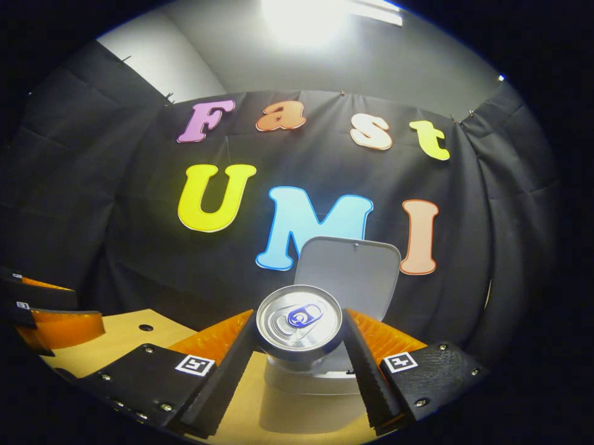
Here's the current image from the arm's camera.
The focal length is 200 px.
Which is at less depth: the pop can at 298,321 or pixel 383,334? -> Pixel 383,334.
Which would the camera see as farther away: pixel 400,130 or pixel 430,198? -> Pixel 400,130.
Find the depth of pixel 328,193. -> 65.8 cm.
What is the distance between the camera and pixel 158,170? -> 71.8 cm.
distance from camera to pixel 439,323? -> 49.8 cm.
